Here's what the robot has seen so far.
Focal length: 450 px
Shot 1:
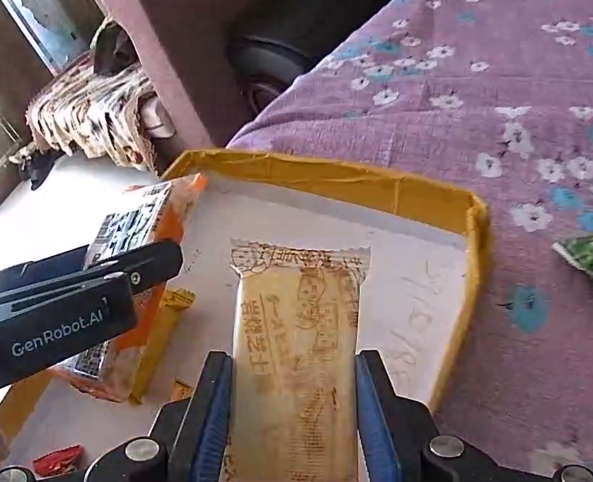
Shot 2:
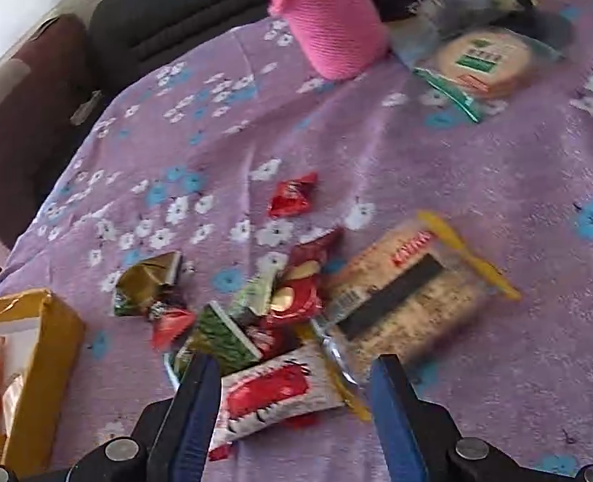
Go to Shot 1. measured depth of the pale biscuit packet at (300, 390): 0.112 meters
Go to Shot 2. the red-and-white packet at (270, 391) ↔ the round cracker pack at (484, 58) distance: 0.279 meters
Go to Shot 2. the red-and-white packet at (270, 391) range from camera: 0.208 meters
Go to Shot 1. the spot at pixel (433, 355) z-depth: 0.221 meters
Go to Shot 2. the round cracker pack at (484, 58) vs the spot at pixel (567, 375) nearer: the spot at pixel (567, 375)
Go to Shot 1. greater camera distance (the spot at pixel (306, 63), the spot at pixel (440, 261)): the spot at pixel (306, 63)
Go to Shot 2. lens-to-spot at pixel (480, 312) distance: 0.205 meters
